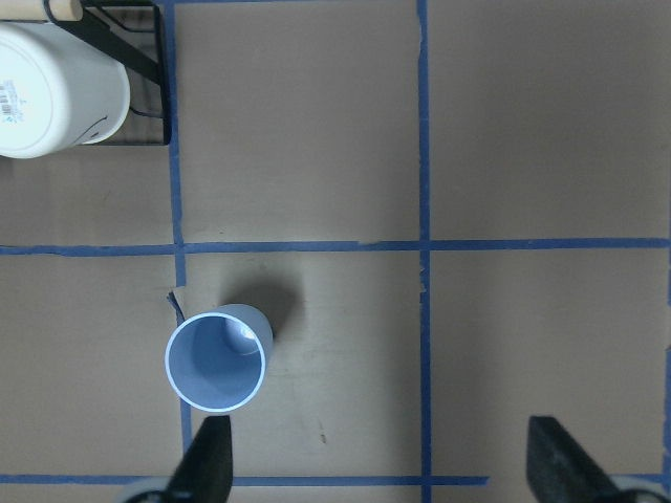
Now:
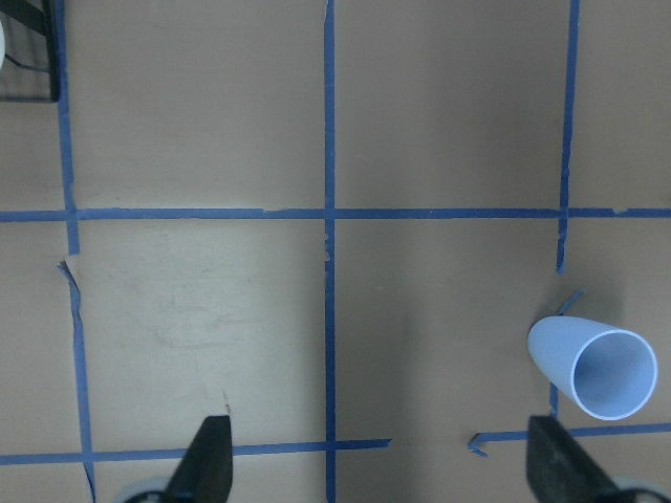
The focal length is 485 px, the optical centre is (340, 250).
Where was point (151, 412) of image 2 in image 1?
[250, 439]
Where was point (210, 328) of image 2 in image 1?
[306, 358]
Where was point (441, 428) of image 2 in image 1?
hidden
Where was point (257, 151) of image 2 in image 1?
[353, 185]
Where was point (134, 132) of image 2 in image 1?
[238, 170]
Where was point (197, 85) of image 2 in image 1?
[297, 123]
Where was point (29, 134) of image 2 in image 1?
[143, 175]
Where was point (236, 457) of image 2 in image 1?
[331, 488]
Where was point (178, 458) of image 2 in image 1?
[275, 486]
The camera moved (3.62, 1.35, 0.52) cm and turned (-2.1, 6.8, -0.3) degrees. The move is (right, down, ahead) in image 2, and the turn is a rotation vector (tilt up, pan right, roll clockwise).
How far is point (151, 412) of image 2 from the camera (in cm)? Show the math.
In image 1: (250, 439)
Lens distortion: small
With the camera's turn undone = (250, 439) rotated by (2.1, -6.8, 0.3) degrees = (190, 423)
Parallax in x = 190 - 151 = 39 px
Pixels from centre = 190 - 340 = -150 px
Depth = (focal length × move right - pixels from centre × move ahead) / parallax = (485 × 3.62 - (-150) × 0.52) / 39 = (1755.7 - (-78)) / 39 = 1833.7 / 39 = 47.0 cm
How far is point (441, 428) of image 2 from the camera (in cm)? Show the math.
In image 1: hidden, so can't triangulate
Estimated depth ≈ 51.0 cm
